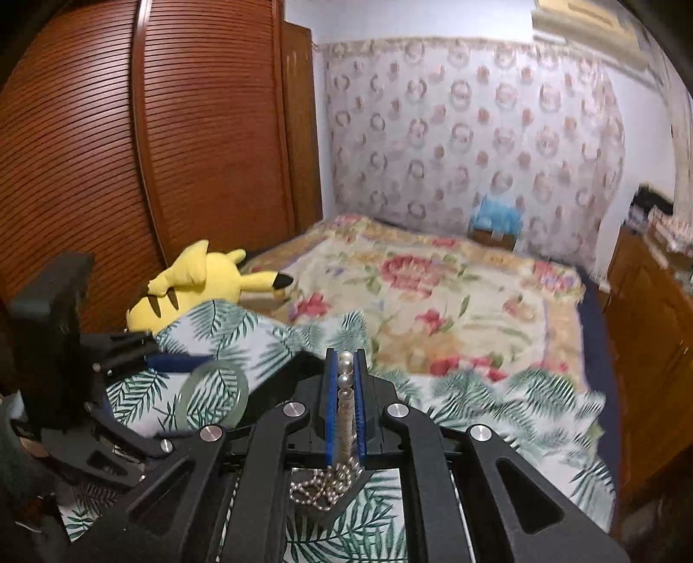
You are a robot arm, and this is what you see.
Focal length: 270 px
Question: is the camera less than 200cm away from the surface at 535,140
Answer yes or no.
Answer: yes

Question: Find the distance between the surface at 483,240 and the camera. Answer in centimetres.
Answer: That's 153.5cm.

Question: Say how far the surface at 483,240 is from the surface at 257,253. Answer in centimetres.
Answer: Estimated: 134.8cm.

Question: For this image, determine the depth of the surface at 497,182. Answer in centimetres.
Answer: That's 151.3cm.

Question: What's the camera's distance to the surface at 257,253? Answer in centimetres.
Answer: About 111.9cm.

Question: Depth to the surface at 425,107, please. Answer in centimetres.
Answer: Around 148.9cm.

